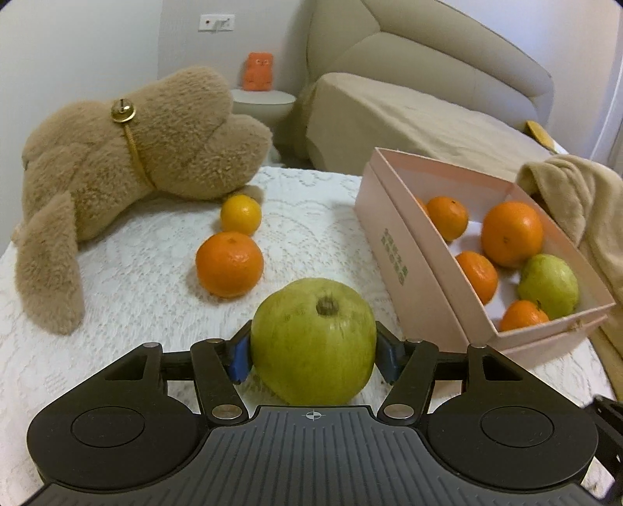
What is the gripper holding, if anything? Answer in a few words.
A round green fruit
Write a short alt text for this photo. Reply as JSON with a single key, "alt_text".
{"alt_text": "A black gripper holds a green fruit above a white patterned cloth, with a brown plush toy, loose orange fruits and a pale pink box of fruit nearby."}
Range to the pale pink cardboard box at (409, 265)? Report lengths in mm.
178
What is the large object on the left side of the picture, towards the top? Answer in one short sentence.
It is a fuzzy brown stuffed toy.
